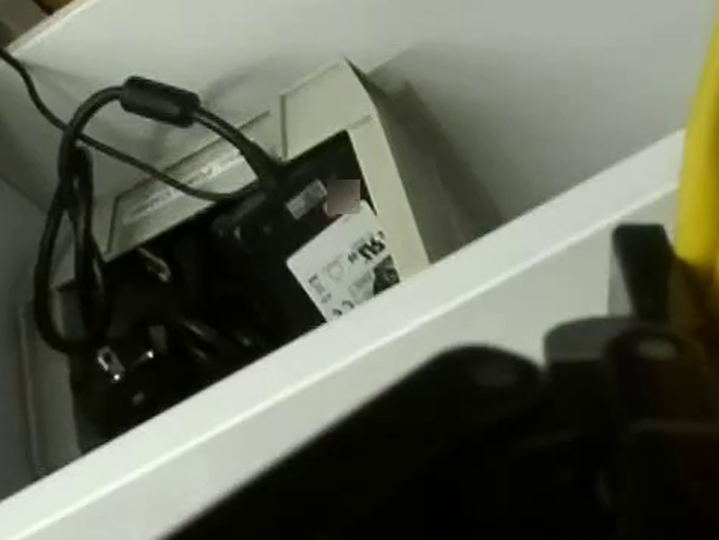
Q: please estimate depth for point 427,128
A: 61.8 centimeters
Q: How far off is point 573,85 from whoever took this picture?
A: 60.4 centimeters
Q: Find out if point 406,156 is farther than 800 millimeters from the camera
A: no
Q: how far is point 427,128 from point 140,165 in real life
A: 16.4 centimeters
